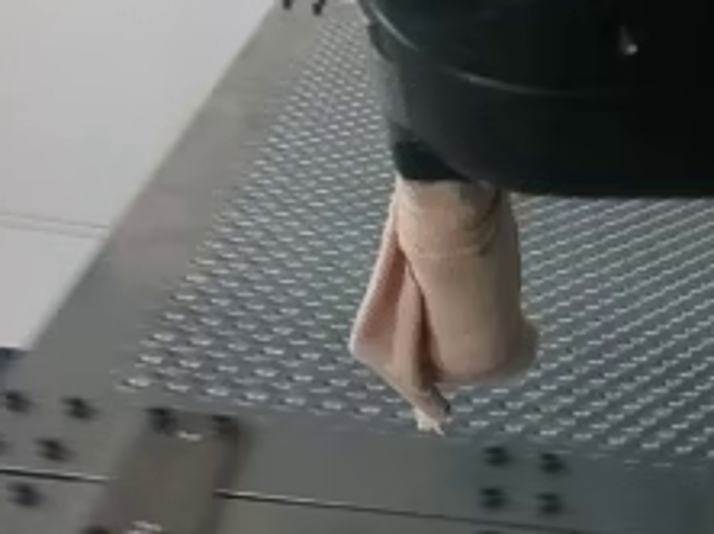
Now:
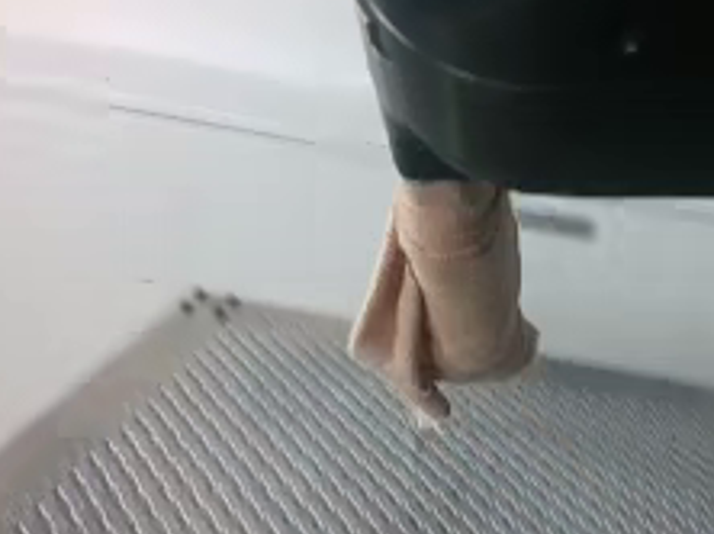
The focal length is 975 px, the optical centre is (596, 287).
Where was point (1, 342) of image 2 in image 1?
[16, 67]
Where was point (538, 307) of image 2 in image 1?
hidden
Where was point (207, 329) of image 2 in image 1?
[314, 19]
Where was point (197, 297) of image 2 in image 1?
out of view
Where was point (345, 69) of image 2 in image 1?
out of view
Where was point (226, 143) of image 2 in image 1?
out of view
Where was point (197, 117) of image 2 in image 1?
out of view
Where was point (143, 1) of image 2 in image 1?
out of view
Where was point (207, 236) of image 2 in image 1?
out of view
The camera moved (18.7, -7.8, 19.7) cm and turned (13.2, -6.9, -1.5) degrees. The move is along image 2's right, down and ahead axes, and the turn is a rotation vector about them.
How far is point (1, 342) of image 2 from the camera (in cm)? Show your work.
Same point in image 1: (16, 67)
Lens distortion: small
With the camera's turn undone = (16, 67) rotated by (-13.2, 6.9, 1.5) degrees = (180, 289)
Disparity in x = 180 - 1 = 179 px
Pixels from centre = 180 - 596 = -416 px
Depth = (focal length × move right - pixels from centre × move ahead) / disparity = (975 × 18.7 - (-416) × 19.7) / 179 = (18232.5 - (-8195.2)) / 179 = 26427.7 / 179 = 147.6 cm
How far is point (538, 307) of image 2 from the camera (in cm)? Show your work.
Same point in image 1: hidden, so can't triangulate
Estimated depth ≈ 135.1 cm
